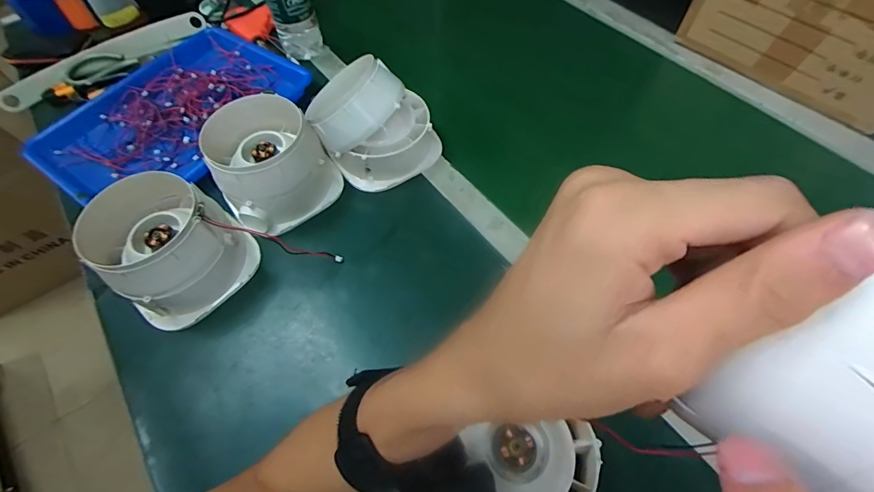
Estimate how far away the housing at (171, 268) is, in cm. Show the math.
Opposite edges: (104, 188), (225, 301)
True span ≈ 17.5 cm
Span in the image = sqrt((225 - 104)^2 + (301 - 188)^2) = 166 px
Focal length ≈ 410 px
Distance = focal length * true span / span in the image = 410 * 17.5 / 166 = 43.2 cm
